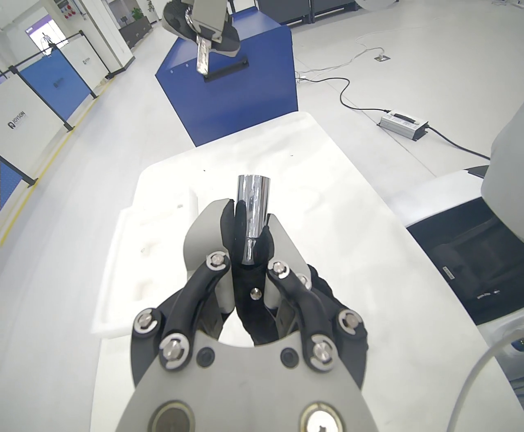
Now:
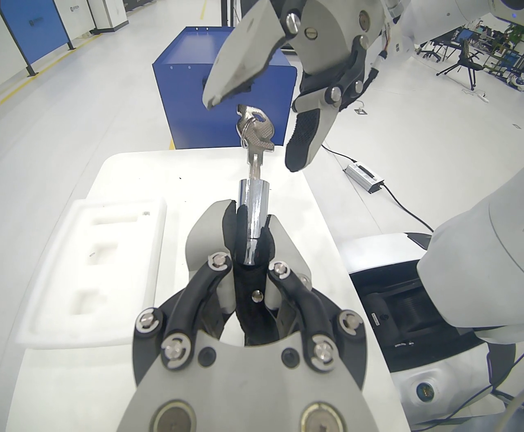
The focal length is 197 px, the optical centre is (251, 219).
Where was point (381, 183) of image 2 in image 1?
[426, 126]
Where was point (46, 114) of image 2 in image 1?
[90, 158]
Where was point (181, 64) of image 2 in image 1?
[179, 65]
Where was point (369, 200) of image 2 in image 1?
[415, 148]
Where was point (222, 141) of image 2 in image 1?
[238, 125]
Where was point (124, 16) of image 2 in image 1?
[129, 53]
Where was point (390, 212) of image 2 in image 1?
[444, 156]
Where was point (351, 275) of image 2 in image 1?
[409, 228]
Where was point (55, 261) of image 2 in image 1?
[114, 262]
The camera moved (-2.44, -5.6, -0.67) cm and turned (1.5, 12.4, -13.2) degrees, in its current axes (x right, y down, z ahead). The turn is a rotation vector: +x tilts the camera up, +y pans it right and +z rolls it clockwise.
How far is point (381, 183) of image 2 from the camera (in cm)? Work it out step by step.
Match in image 1: (426, 126)
Lens distortion: too large to triangulate
Depth ≈ 142.0 cm
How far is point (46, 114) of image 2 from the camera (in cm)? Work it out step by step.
Match in image 1: (90, 158)
Lens distortion: too large to triangulate
Depth ≈ 191.9 cm
